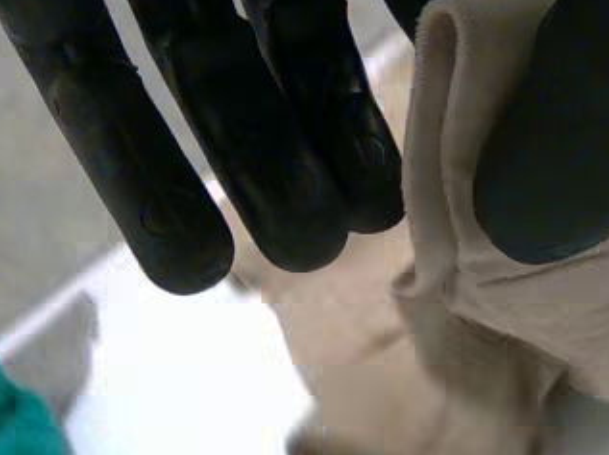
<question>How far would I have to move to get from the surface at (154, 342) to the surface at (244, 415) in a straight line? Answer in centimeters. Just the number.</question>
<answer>12.6</answer>
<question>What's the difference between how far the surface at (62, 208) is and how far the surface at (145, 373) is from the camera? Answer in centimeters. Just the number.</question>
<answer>23.3</answer>
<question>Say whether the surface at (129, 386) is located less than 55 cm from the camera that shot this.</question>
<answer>yes</answer>
